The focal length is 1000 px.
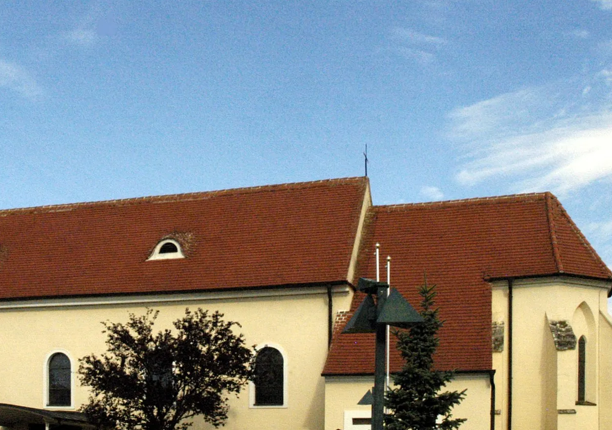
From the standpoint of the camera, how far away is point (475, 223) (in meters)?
31.6

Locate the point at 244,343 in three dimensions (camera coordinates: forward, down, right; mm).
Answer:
(28633, 3657, -1761)

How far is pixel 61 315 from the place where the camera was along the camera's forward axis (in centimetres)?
3258

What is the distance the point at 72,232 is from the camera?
35.5 meters

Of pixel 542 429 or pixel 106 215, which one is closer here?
pixel 542 429

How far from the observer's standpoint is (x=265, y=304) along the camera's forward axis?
30645mm

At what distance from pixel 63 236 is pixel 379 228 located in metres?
11.4

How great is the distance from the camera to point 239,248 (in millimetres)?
32219

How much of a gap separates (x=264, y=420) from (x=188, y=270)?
5.38m

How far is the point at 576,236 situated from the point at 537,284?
2809mm

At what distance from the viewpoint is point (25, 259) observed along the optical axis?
113ft

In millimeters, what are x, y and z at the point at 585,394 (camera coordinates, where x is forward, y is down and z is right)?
(28930, 5003, 7773)

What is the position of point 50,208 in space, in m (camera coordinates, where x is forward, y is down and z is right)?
(36.99, -0.22, -9.55)

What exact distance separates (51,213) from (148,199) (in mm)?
3953

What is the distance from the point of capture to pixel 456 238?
31251 millimetres

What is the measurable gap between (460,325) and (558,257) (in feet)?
11.1

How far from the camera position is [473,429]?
26.8 m

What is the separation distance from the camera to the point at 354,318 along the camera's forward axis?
1114 centimetres

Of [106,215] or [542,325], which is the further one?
[106,215]

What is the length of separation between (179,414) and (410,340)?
1176 cm
